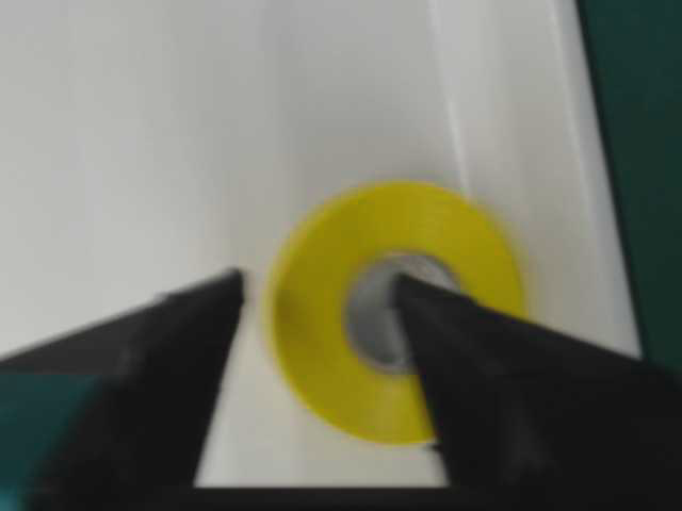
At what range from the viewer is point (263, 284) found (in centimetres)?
20.3

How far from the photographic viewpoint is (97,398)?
0.267ft

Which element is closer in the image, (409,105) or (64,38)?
(64,38)

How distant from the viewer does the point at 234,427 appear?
0.195m

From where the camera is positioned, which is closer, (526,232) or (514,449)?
(514,449)

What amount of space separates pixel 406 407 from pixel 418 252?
0.043m

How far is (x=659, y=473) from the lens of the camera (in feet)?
0.259

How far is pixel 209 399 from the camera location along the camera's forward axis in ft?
0.430

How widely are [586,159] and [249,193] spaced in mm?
95

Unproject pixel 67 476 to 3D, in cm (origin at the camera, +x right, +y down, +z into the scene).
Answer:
(-3.0, 2.4, 7.7)

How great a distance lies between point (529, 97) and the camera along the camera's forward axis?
0.200m

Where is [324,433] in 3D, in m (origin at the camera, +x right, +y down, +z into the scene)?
(-0.003, 0.049, 0.201)

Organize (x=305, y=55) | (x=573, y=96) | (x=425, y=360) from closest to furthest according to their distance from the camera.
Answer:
(x=425, y=360) → (x=573, y=96) → (x=305, y=55)

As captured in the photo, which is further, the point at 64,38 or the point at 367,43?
the point at 367,43

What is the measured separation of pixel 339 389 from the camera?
184 mm

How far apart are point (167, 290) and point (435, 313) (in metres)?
0.097

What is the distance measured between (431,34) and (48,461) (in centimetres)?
18.4

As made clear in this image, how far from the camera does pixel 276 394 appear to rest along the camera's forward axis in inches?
7.83

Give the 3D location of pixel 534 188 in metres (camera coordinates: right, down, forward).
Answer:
(0.058, -0.022, 0.202)

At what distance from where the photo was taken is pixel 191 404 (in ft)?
0.408

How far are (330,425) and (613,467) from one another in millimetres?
111

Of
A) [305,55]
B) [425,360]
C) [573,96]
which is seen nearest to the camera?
[425,360]

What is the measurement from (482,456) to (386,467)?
3.73 inches
